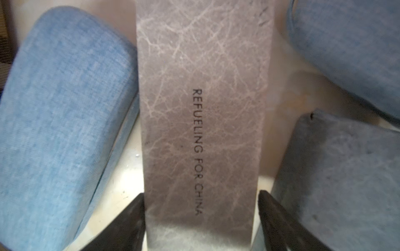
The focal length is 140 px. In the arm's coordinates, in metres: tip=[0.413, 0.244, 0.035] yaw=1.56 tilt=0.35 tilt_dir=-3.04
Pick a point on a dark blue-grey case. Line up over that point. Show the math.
Dark blue-grey case: pixel (336, 184)
Where the gripper would land: (201, 204)
Gap right in the picture ≈ 0.081 m
Gap up in the picture ≈ 0.019 m
Picture right, in the arm's axes = (cos(yaw), sin(yaw)) = (cos(1.56), sin(1.56)) = (0.011, 1.000)
Picture up, in the arm's axes = (-sin(yaw), cos(yaw)) = (-1.000, 0.011)
Move = gap right × picture right + gap up × picture up = 0.081 × (0.011, 1.000) + 0.019 × (-1.000, 0.011) = (-0.018, 0.081) m
Goal = tip + move = (0.413, 0.244) + (-0.018, 0.081) = (0.395, 0.325) m
Length of the move = √((-0.018)² + 0.081²) = 0.083 m
Lined up before moving (within 0.02 m)? 0.083 ≥ 0.02, so no
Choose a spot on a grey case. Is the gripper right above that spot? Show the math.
Grey case: pixel (201, 87)
Where the gripper would land: (201, 204)
Gap right in the picture ≈ 0.000 m
Gap up in the picture ≈ 0.071 m
Picture right, in the arm's axes = (cos(yaw), sin(yaw)) = (cos(1.56), sin(1.56)) = (0.011, 1.000)
Picture up, in the arm's axes = (-sin(yaw), cos(yaw)) = (-1.000, 0.011)
Move = gap right × picture right + gap up × picture up = 0.000 × (0.011, 1.000) + 0.071 × (-1.000, 0.011) = (-0.071, 0.001) m
Goal = tip + move = (0.413, 0.244) + (-0.071, 0.001) = (0.342, 0.245) m
Length of the move = √((-0.071)² + 0.001²) = 0.071 m
Lined up (within 0.02 m)? 0.071 ≥ 0.02, so no
